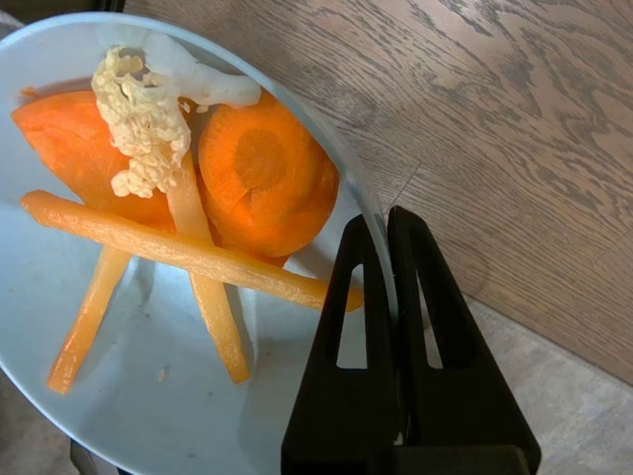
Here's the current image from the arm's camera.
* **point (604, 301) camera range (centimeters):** 68.2
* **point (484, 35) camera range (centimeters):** 52.5
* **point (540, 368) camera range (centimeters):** 76.0
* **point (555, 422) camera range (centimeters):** 82.0
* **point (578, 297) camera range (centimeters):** 68.3
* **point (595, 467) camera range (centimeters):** 86.5
